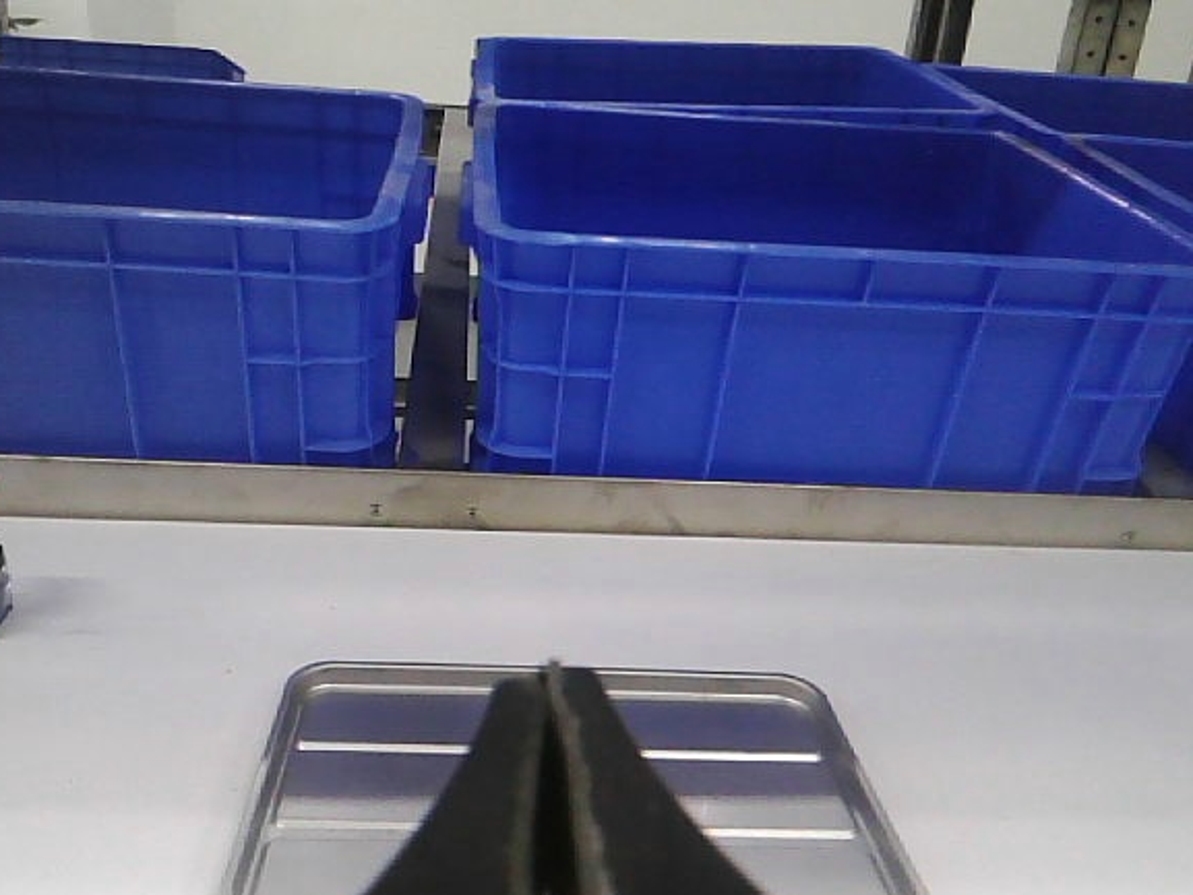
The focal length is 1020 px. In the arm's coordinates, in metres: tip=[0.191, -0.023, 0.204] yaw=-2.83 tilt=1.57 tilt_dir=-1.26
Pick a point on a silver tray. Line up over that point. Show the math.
Silver tray: pixel (759, 803)
Going straight down, the gripper lands: below the picture
Error right in the picture ≈ 0.096 m
Error up in the picture ≈ 0.231 m
Picture right, in the arm's axes = (cos(yaw), sin(yaw)) = (cos(-2.83), sin(-2.83)) = (-0.952, -0.307)
Picture up, in the arm's axes = (-sin(yaw), cos(yaw)) = (0.307, -0.952)
Move = error right × picture right + error up × picture up = 0.096 × (-0.952, -0.307) + 0.231 × (0.307, -0.952) = (-0.020, -0.249) m
Target = tip + move = (0.191, -0.023) + (-0.020, -0.249) = (0.171, -0.272) m
Length of the move = √((-0.020)² + (-0.249)²) = 0.250 m
Lined up to begin with (within 0.02 m)? 0.250 ≥ 0.02, so no
